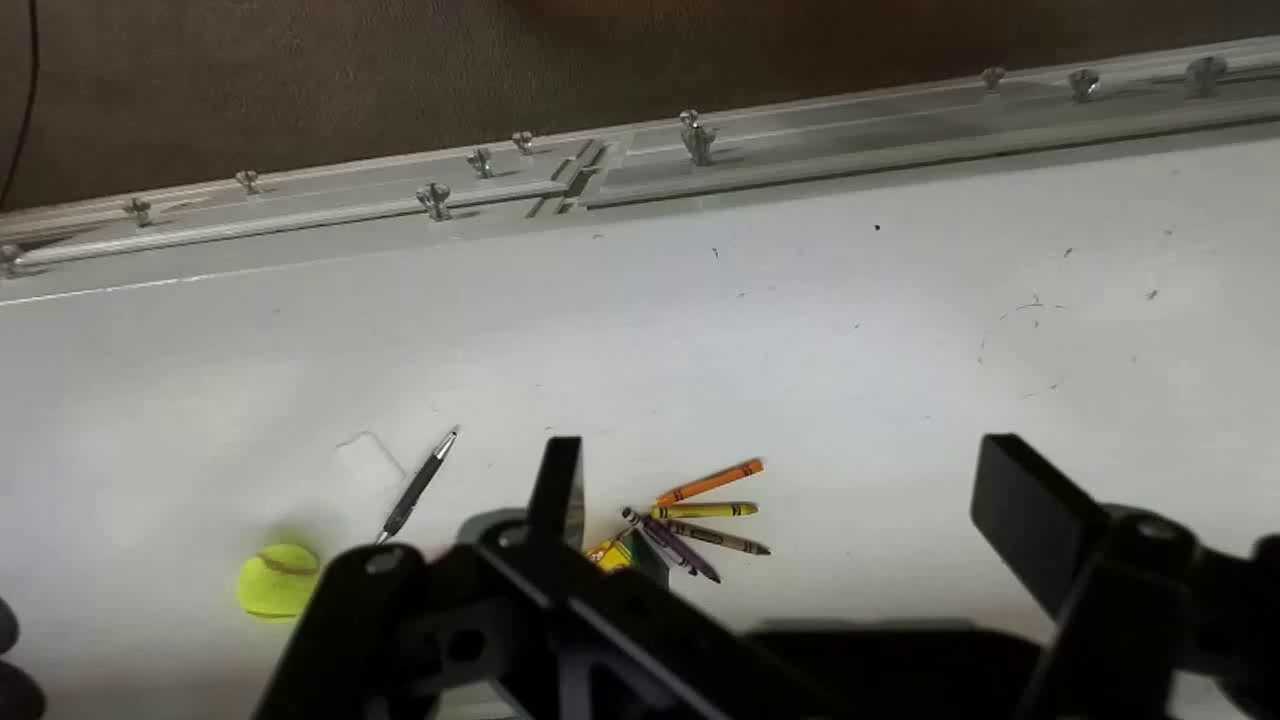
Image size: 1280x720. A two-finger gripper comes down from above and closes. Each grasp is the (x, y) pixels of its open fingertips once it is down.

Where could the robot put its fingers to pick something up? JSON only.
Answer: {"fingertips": [[228, 556], [325, 596]]}

